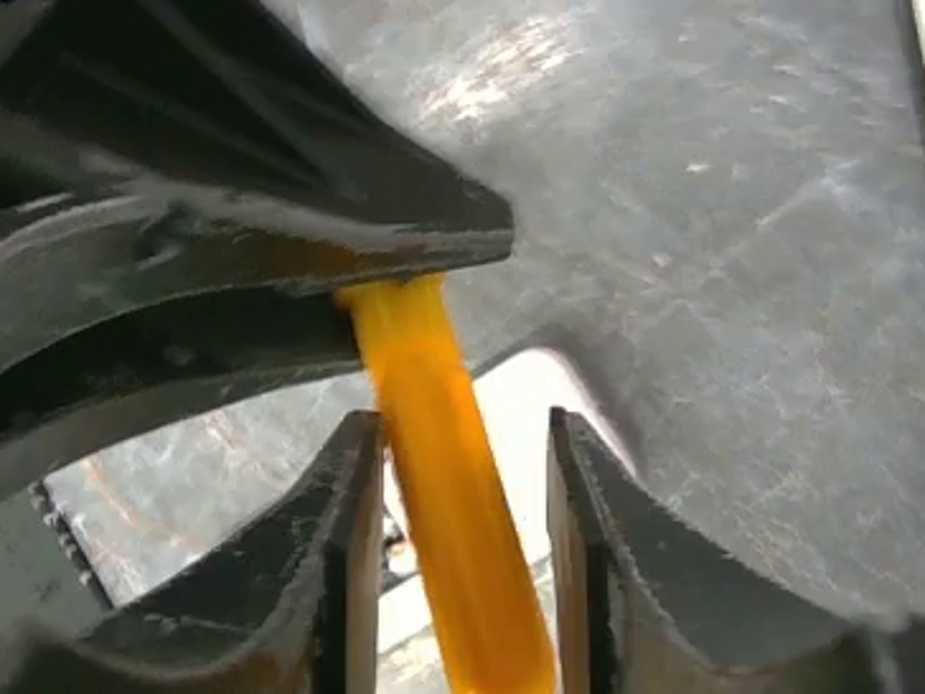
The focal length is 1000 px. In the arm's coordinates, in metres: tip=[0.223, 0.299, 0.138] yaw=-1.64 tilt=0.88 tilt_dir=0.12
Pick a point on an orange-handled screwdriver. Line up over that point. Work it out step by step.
Orange-handled screwdriver: at (471, 560)
Where the gripper would land: (465, 430)
Offset right in the image ≈ 0.003 m
Offset up in the image ≈ -0.017 m
Image right, in the arm's axes = (cos(yaw), sin(yaw)) = (cos(-1.64), sin(-1.64)) = (-0.069, -0.998)
Image up, in the arm's axes = (-sin(yaw), cos(yaw)) = (0.998, -0.069)
Move = offset right × image right + offset up × image up = 0.003 × (-0.069, -0.998) + (-0.017) × (0.998, -0.069) = (-0.017, -0.002) m
Target = tip + move = (0.223, 0.299) + (-0.017, -0.002) = (0.206, 0.297) m
Length of the move = √((-0.017)² + (-0.002)²) = 0.017 m
Lined up before the move (within 0.02 m)? 0.017 < 0.02, so yes
